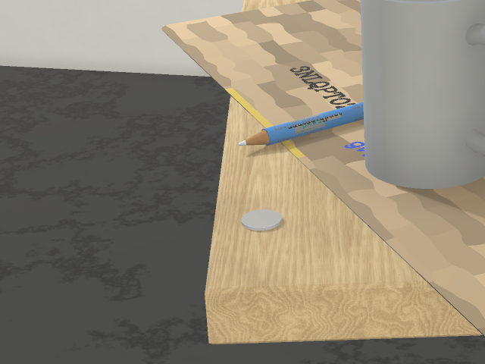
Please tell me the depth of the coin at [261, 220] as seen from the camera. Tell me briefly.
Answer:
Around 0.68 m.
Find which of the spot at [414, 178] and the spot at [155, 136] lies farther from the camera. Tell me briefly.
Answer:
The spot at [155, 136], it's more distant.
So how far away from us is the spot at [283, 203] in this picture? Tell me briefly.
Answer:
Its depth is about 0.70 m.
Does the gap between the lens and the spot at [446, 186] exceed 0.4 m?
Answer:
Yes
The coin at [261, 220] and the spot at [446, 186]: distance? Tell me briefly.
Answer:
I get 0.10 m.
